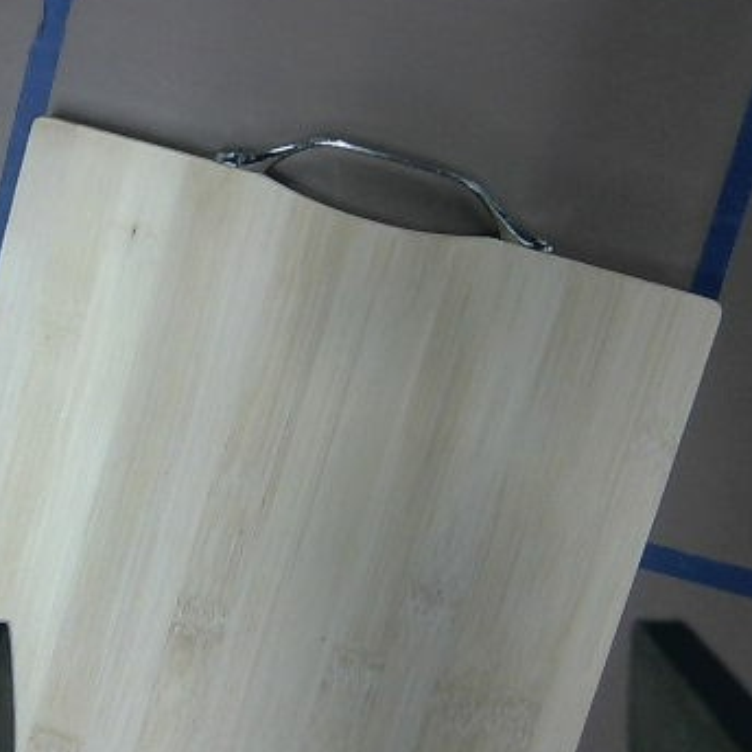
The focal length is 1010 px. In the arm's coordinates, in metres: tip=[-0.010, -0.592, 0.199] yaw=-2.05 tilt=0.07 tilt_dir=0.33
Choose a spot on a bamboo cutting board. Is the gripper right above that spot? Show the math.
Bamboo cutting board: at (337, 479)
Going straight down, the gripper lands at: (300, 416)
Gap right in the image ~ 0.013 m
Gap up in the image ~ -0.023 m
Image right, in the arm's axes = (cos(yaw), sin(yaw)) = (cos(-2.05), sin(-2.05)) = (-0.461, -0.887)
Image up, in the arm's axes = (-sin(yaw), cos(yaw)) = (0.887, -0.461)
Move = gap right * image right + gap up * image up = 0.013 * (-0.461, -0.887) + (-0.023) * (0.887, -0.461) = (-0.026, -0.001) m
Goal = tip + move = (-0.010, -0.592) + (-0.026, -0.001) = (-0.036, -0.593) m
Length of the move = sqrt((-0.026)**2 + (-0.001)**2) = 0.026 m
Lined up (within 0.02 m)? 0.026 >= 0.02, so no
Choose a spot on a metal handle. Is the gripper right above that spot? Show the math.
Metal handle: at (420, 165)
Going straight down, the gripper lands at: (300, 416)
Gap right in the image ~ 0.043 m
Gap up in the image ~ 0.085 m
Image right, in the arm's axes = (cos(yaw), sin(yaw)) = (cos(-2.05), sin(-2.05)) = (-0.461, -0.887)
Image up, in the arm's axes = (-sin(yaw), cos(yaw)) = (0.887, -0.461)
Move = gap right * image right + gap up * image up = 0.043 * (-0.461, -0.887) + 0.085 * (0.887, -0.461) = (0.056, -0.077) m
Goal = tip + move = (-0.010, -0.592) + (0.056, -0.077) = (0.046, -0.669) m
Length of the move = sqrt(0.056**2 + (-0.077)**2) = 0.095 m
Lined up (within 0.02 m)? 0.095 >= 0.02, so no
